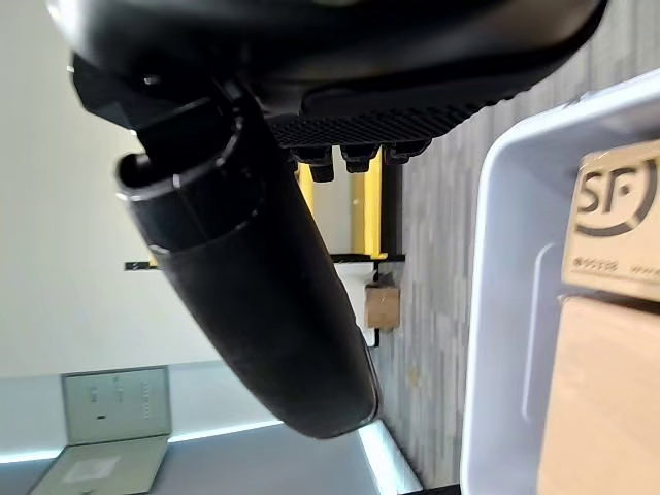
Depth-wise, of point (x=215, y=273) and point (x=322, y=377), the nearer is point (x=215, y=273).
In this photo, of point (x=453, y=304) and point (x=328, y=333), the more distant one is point (x=453, y=304).
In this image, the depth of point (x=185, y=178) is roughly 5.5 centimetres.
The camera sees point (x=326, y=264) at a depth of 8.2 centimetres.
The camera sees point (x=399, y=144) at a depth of 12.0 centimetres.
